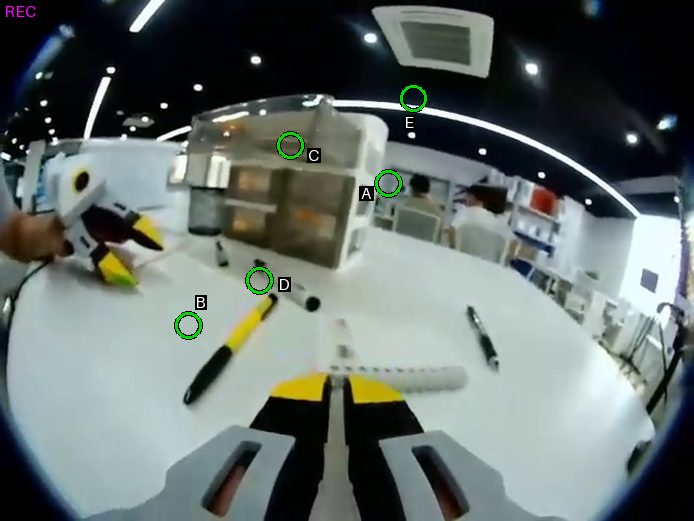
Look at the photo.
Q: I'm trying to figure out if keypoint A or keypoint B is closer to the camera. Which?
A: keypoint B
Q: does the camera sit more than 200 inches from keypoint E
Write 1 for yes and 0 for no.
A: 0
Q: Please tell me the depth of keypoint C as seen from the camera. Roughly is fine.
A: approximately 8 inches
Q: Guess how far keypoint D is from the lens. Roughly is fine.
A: approximately 10 inches
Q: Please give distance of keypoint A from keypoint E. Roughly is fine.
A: approximately 96 inches
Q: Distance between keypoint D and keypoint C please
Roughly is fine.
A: approximately 6 inches
